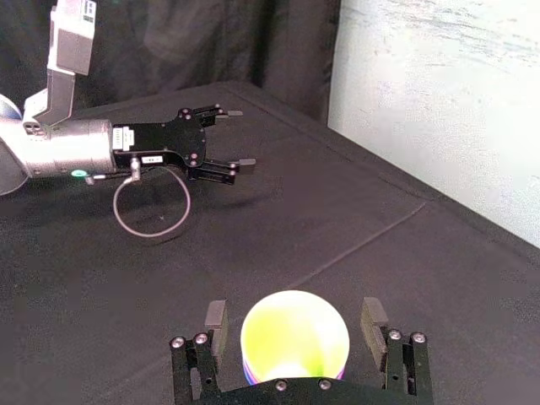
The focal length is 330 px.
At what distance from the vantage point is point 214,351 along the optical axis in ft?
0.501

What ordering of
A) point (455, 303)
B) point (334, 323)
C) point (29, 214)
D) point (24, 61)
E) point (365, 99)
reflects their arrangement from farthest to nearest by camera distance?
1. point (365, 99)
2. point (24, 61)
3. point (29, 214)
4. point (455, 303)
5. point (334, 323)

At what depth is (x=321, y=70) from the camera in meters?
0.833

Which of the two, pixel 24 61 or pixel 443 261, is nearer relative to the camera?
pixel 443 261

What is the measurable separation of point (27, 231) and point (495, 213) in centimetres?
82.7

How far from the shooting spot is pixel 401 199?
0.473 m

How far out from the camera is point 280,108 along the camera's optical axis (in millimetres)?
714

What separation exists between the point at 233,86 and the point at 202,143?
1.602 feet

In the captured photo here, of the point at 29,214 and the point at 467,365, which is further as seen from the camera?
the point at 29,214

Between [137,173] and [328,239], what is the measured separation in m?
0.232

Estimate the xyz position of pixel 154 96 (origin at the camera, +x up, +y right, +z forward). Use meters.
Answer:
(0.251, -0.267, 0.746)

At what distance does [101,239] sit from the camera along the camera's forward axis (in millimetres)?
399

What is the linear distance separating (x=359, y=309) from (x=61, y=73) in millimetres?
333

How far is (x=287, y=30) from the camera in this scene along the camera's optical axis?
814 mm

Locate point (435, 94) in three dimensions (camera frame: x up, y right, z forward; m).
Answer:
(0.247, 0.355, 0.720)

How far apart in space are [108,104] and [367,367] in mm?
726

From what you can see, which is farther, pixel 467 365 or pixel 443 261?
pixel 443 261

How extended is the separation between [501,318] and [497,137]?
45.2 centimetres

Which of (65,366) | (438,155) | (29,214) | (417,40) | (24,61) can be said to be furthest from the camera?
(438,155)

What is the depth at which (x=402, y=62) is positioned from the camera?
0.761 meters

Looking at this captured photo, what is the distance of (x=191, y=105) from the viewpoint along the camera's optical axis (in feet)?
2.340

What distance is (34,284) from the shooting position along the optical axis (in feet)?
1.133

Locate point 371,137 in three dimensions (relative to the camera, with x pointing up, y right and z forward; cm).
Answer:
(19.4, 27.3, 92.2)
